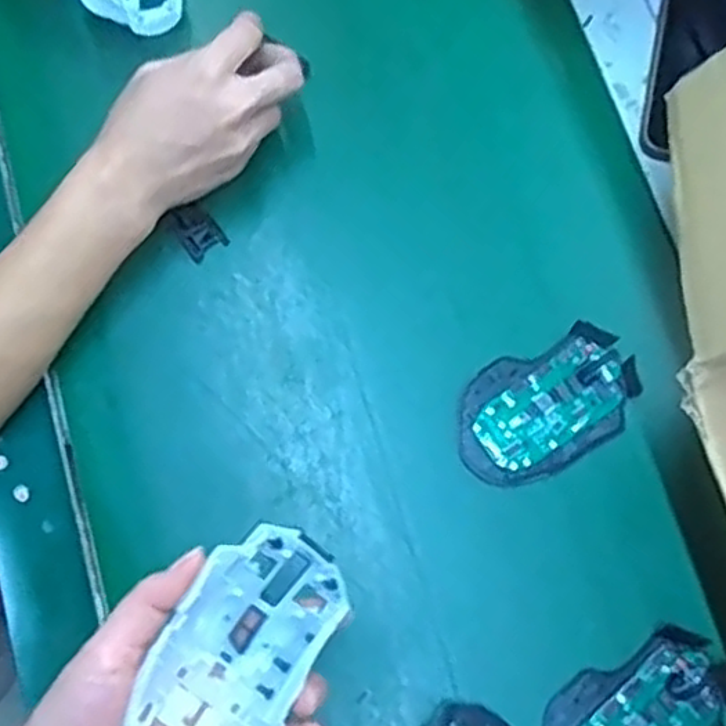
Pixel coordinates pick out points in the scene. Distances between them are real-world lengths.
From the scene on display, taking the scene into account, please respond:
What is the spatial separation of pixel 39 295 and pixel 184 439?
0.119m

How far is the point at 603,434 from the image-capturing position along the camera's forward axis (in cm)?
53.7

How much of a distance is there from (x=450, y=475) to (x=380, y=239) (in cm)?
16.2

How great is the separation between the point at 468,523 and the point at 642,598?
0.355ft

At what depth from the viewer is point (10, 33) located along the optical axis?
23.78 inches

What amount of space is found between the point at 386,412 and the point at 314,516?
3.03 inches

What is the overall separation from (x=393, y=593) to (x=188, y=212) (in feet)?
0.880

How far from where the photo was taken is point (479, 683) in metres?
0.498

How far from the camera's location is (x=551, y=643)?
0.507 meters

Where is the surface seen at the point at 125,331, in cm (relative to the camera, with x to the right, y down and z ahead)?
(-14.8, -2.0, 54.5)

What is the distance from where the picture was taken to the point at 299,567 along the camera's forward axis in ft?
1.297

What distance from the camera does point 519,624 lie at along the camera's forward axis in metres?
0.510

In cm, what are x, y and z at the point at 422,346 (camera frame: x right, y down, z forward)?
(3.7, -1.0, 55.6)

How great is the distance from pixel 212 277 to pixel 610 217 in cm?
26.1

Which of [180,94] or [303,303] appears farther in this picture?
[303,303]

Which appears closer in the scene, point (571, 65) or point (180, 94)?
point (180, 94)

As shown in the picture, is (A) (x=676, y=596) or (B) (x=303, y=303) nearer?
(A) (x=676, y=596)

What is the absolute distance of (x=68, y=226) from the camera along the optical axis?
1.624 feet

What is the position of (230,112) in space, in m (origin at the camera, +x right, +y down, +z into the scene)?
(-0.076, -0.143, 0.506)

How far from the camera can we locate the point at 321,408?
0.542 metres

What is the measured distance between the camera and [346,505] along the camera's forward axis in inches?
20.63
